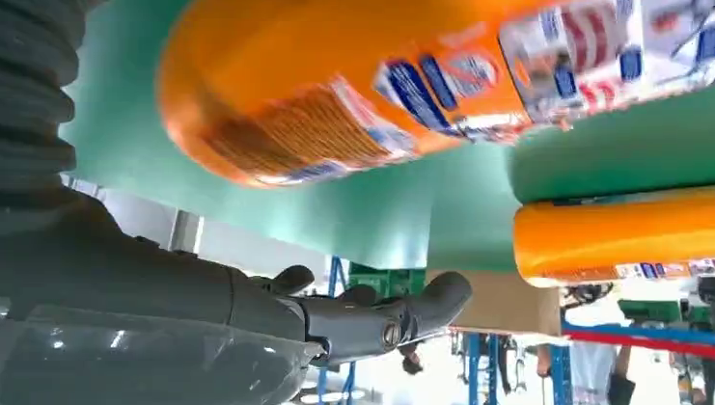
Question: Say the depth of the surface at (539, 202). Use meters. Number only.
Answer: 0.39

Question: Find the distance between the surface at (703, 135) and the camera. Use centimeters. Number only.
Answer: 25

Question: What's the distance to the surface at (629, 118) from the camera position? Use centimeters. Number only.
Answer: 24

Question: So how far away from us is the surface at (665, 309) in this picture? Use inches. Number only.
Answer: 81

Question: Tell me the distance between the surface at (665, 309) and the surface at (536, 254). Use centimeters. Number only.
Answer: 224

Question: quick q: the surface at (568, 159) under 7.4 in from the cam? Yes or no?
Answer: No

